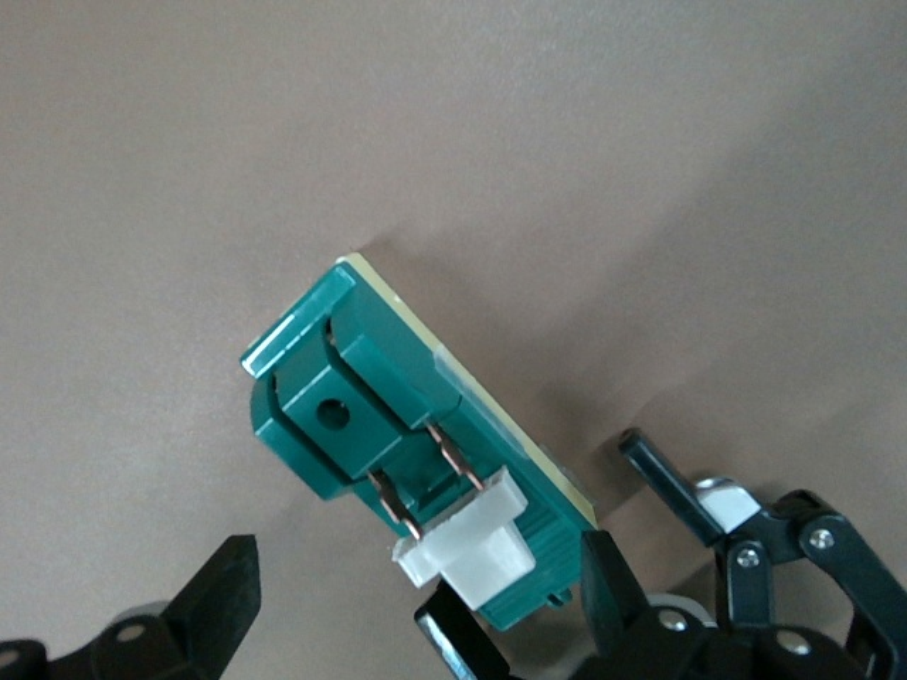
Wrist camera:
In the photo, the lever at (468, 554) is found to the right of the gripper.
